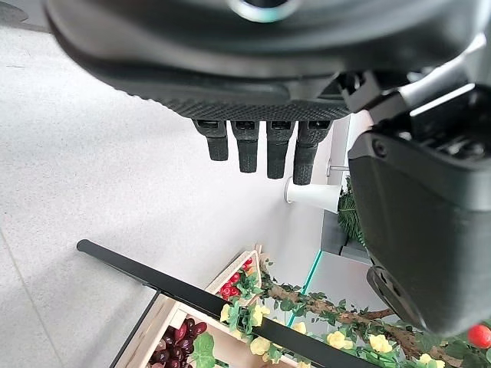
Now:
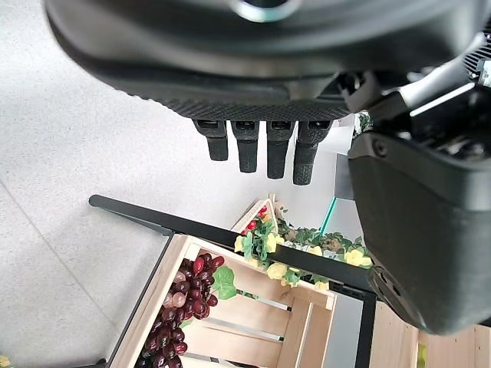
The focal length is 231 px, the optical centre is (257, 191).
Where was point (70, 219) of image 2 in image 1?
[53, 263]
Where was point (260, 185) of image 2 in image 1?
[248, 234]
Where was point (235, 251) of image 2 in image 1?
[221, 320]
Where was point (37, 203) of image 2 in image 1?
[26, 245]
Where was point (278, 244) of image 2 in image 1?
[264, 318]
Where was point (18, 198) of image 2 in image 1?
[8, 239]
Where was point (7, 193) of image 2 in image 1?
out of view
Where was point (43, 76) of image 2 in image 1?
[62, 127]
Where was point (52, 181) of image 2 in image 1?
[46, 224]
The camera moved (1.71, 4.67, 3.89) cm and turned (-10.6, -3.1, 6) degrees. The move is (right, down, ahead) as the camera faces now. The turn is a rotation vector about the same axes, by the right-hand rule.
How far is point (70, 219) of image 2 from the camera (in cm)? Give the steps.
In image 1: (53, 263)
Lens distortion: small
Corrected for the turn = (53, 263) rotated by (10.6, 3.1, -6) degrees = (88, 234)
Parallax in x = 88 - 70 = 18 px
Pixels from centre = 88 - 257 = -169 px
Depth = (focal length * move right - pixels from centre * move ahead) / parallax = (231 * 1.71 - (-169) * 3.89) / 18 = (395.01 - (-657.41)) / 18 = 1052.42 / 18 = 58.5 cm
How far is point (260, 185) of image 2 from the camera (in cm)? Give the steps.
In image 1: (248, 234)
Lens distortion: small
Corrected for the turn = (248, 234) rotated by (10.6, 3.1, -6) degrees = (263, 191)
Parallax in y = 191 - 185 = 6 px, too small to triangulate
Depth by eye: about 149.8 cm
